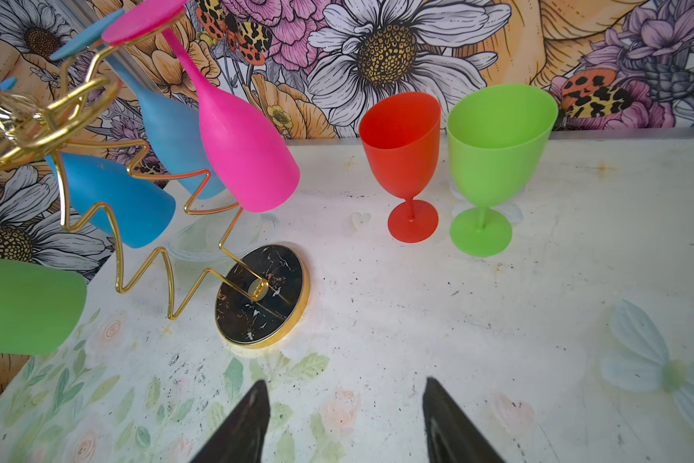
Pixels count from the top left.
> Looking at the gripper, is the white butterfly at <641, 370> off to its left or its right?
I'd say right.
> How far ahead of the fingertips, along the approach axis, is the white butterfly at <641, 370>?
0.10 meters from the fingertips.
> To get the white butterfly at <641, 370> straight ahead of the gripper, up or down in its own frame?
Move the gripper down.
